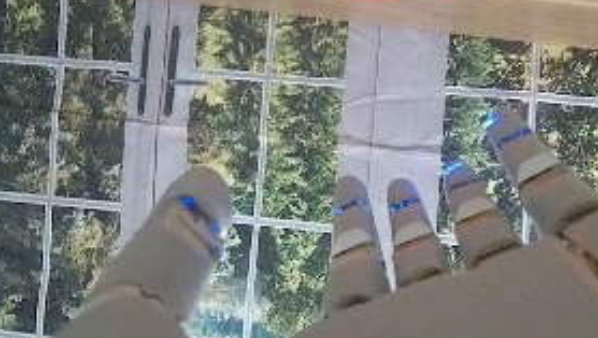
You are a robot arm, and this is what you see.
Input: Which is nearer in depth, the spot at column 390, row 82 or the spot at column 138, row 164? Format: JSON
Output: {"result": "spot at column 390, row 82"}
Input: How far off is the spot at column 295, row 300 from whoever took this picture, in cm? Format: JSON
Output: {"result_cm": 71.9}
Input: What's the camera's distance to the spot at column 295, row 16, in cm? Format: JSON
Output: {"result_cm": 73.2}
Input: Check: the spot at column 231, row 29 nearer than 40 centimeters to camera? Format: JSON
Output: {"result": false}
Input: What distance is there between the spot at column 237, row 106 and the spot at column 295, row 300, in cm? Format: JSON
Output: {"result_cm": 27.6}
Input: How far is the spot at column 100, row 33 from me, looking through this camera, in cm? Format: JSON
Output: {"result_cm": 82.2}
